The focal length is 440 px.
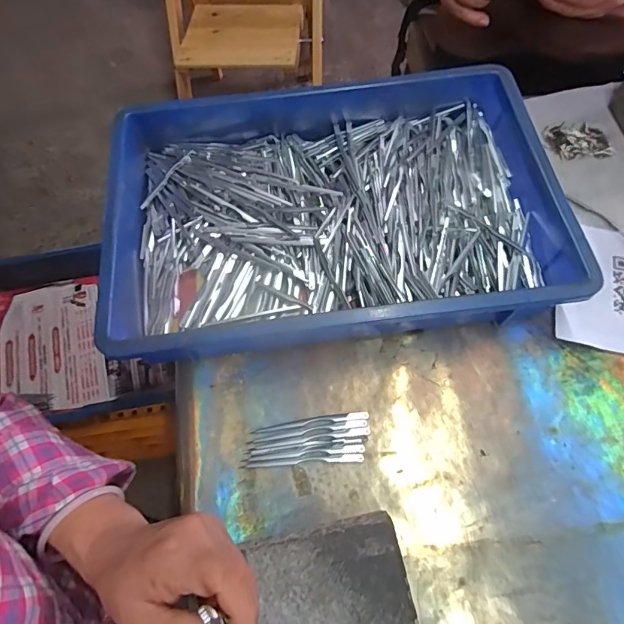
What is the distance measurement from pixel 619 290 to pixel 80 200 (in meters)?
1.231

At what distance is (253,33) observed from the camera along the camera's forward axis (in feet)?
3.315

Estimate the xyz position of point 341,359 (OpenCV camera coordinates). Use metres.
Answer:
(0.029, 0.046, 0.438)

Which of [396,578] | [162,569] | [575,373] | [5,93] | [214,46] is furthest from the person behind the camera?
[5,93]

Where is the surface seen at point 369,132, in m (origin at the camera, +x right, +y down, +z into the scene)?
(0.067, -0.210, 0.516)

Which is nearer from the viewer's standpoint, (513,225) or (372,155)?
(513,225)

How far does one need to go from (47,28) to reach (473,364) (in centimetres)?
173.6

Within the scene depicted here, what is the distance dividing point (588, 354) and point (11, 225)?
4.260 feet

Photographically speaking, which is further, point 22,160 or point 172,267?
point 22,160

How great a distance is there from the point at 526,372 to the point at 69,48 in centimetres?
167.1

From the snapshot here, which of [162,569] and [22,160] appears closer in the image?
[162,569]

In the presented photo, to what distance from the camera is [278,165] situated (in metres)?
0.502

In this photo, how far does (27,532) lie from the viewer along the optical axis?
0.317m

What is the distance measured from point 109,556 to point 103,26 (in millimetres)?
1641

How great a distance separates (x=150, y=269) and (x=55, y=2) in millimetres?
1562

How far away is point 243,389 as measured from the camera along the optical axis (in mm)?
428

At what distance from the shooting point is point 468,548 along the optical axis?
14.21 inches

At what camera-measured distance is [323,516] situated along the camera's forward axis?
0.377 m

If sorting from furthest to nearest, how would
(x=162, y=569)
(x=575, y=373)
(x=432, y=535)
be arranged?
(x=575, y=373)
(x=432, y=535)
(x=162, y=569)

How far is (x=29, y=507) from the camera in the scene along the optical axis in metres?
0.326

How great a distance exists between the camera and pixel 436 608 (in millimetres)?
346

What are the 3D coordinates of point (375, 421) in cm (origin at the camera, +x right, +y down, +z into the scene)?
(5.8, 10.2, 40.9)

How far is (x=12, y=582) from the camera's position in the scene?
0.255 m
